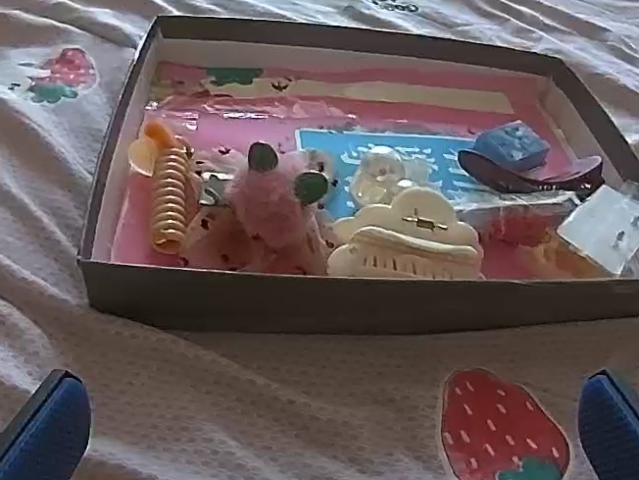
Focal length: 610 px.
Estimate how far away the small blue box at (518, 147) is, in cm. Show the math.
Physical size ≈ 3.9 cm
Endpoints: (489, 129), (543, 163)
Size in the image = √((543 − 489)² + (163 − 129)²) = 64 px
Depth = focal length × physical size ÷ size in the image = 610 × 3.9 ÷ 64 = 37.2 cm
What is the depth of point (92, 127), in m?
0.333
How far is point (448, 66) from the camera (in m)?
0.425
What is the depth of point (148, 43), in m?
0.365
